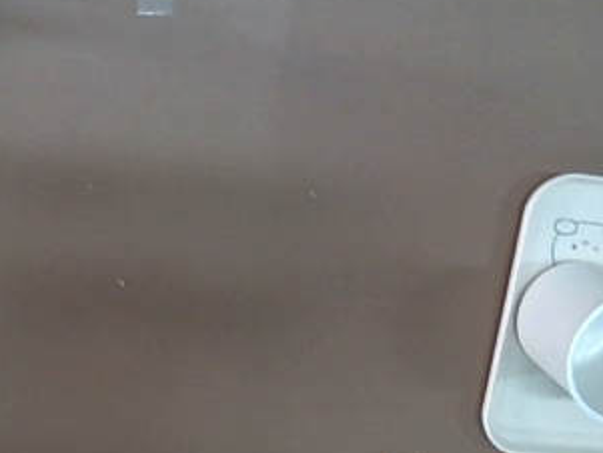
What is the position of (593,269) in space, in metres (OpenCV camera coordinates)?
(0.208, 0.030, 0.586)

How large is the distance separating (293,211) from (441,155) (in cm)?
11.2

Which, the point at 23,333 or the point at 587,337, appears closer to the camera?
the point at 23,333

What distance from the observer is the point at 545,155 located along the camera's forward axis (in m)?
0.577

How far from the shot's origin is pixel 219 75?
51.5cm

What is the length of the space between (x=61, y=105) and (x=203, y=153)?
100 mm

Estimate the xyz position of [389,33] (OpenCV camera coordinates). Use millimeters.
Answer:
(59, -132, 532)

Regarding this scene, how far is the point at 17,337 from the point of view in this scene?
0.528m

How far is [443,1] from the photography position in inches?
21.05

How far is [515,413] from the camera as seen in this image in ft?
2.031

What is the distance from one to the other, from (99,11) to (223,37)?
3.28 inches

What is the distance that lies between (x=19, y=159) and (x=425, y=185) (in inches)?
11.14

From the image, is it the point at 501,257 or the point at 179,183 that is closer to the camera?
the point at 179,183

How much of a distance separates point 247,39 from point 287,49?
28 millimetres

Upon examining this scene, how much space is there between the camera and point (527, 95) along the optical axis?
563mm

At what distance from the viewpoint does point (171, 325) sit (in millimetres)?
549

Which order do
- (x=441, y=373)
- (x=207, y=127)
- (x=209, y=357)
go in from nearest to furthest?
(x=207, y=127)
(x=209, y=357)
(x=441, y=373)

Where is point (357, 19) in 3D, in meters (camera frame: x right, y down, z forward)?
(0.037, -0.140, 0.525)

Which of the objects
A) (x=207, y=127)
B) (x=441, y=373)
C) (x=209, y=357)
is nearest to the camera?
(x=207, y=127)

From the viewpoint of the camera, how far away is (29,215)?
0.510 meters

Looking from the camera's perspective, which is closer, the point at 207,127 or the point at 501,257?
the point at 207,127

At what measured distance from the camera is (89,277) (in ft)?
1.733

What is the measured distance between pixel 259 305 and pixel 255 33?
7.52 inches
